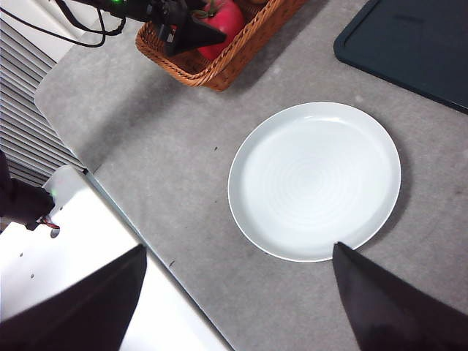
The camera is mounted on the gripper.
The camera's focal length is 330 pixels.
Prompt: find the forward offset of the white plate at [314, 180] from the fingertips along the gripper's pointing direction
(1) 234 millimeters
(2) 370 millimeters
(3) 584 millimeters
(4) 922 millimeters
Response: 1

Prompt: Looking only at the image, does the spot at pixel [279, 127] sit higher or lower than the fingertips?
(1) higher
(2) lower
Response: 1

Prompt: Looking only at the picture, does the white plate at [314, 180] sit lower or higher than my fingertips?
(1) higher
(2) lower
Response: 1

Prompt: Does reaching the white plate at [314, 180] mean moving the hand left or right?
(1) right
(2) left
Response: 1

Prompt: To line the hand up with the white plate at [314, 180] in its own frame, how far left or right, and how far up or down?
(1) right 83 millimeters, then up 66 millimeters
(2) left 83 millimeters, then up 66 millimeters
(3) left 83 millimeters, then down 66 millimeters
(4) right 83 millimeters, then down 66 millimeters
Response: 4

